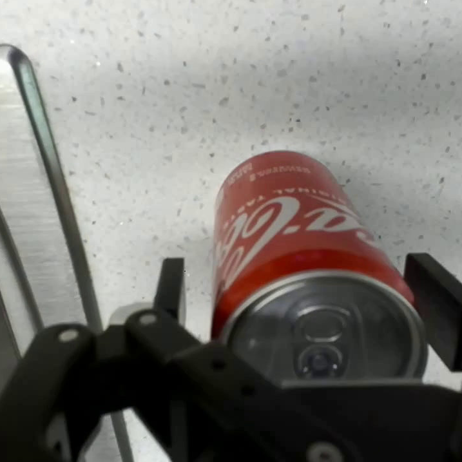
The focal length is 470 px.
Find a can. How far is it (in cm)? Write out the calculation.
Location: (316, 317)
Edge pixels: (215, 272), (390, 261)
Apparent size = sqrt((390 - 215)^2 + (272 - 261)^2) = 175 px
Physical size: about 5.1 cm
Distance = focal length * physical size / apparent size = 470 * 5.1 / 175 = 13.7 cm
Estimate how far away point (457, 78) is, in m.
0.202
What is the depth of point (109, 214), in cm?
23.3
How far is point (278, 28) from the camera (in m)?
0.194
